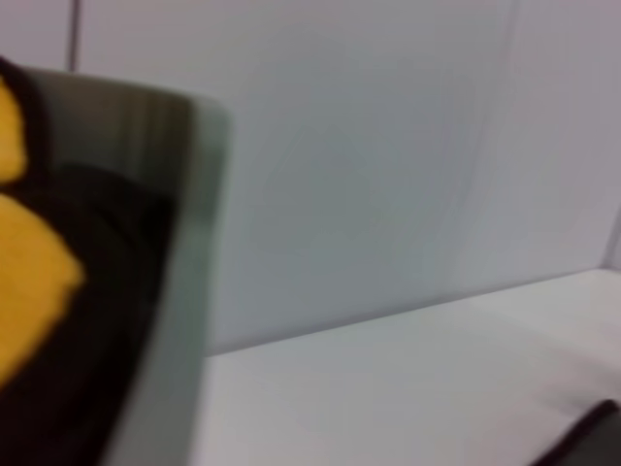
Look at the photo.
Q: Please determine how far apart pixel (411,330) and pixel (365,385) are.
a: 0.127 m
b: 0.060 m
A: a
Q: How do pixel (209,451) and pixel (506,98) compare, which is closer to the camera?
a: pixel (506,98)
b: pixel (209,451)
A: b
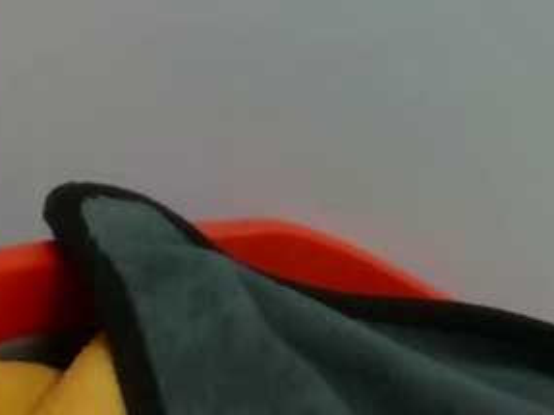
Q: Please determine how far apart pixel (267,292) and pixel (307,64) are.
a: 0.133 m
b: 0.460 m
c: 0.247 m
A: a
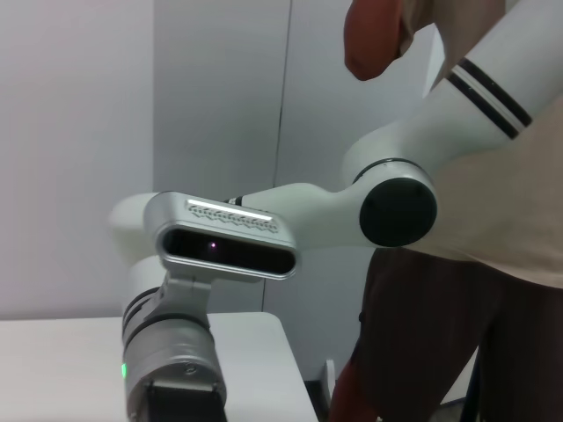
Q: Please determine how far apart the person @ (466,291) and pixel (301,171) are.
a: 0.664 m
b: 0.333 m
c: 0.470 m
A: a
